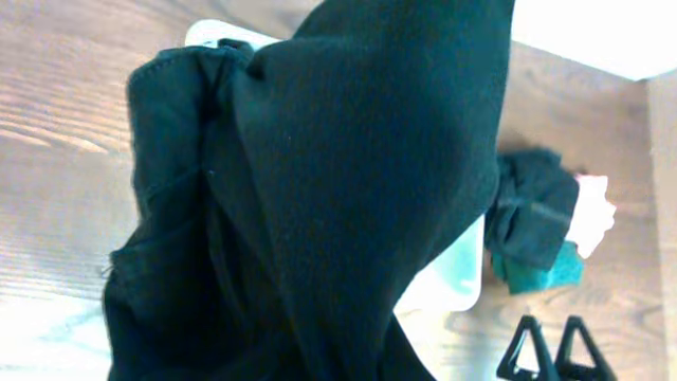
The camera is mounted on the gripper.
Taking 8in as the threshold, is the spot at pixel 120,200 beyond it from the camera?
yep
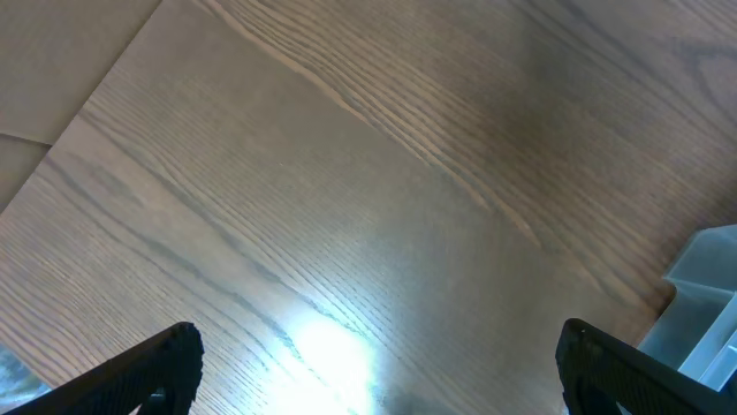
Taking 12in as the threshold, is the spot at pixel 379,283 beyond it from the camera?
yep
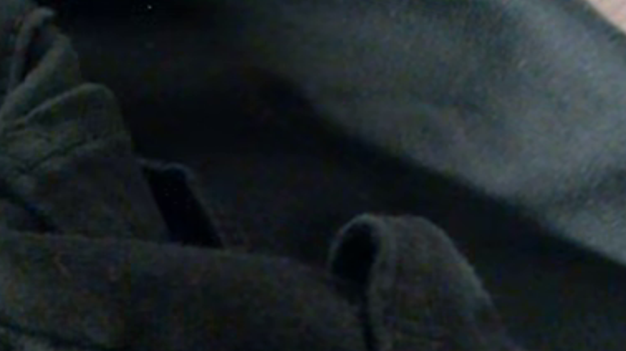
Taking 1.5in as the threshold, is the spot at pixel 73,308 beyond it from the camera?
yep
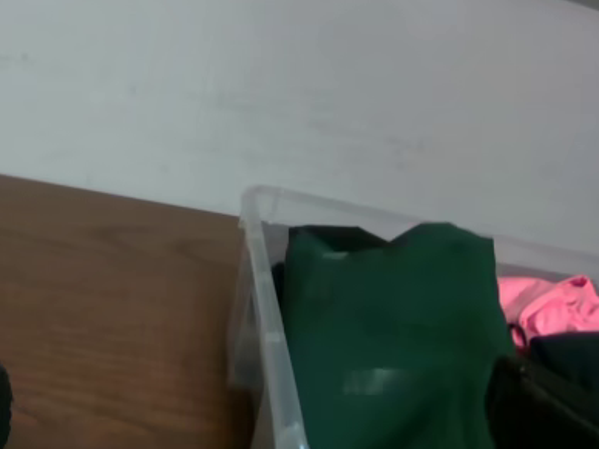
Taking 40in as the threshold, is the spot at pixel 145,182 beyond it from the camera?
nope
